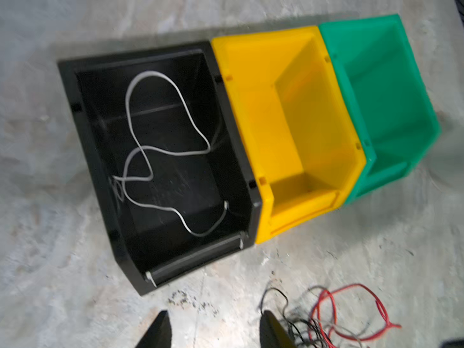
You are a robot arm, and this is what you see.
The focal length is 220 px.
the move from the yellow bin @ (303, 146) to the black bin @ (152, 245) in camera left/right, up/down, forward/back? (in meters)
0.178 meters left; 0.107 meters down; 0.046 meters back
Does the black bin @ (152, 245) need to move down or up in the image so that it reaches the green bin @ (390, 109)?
up
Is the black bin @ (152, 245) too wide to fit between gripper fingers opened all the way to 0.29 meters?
no
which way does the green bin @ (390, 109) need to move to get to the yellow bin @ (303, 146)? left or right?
left
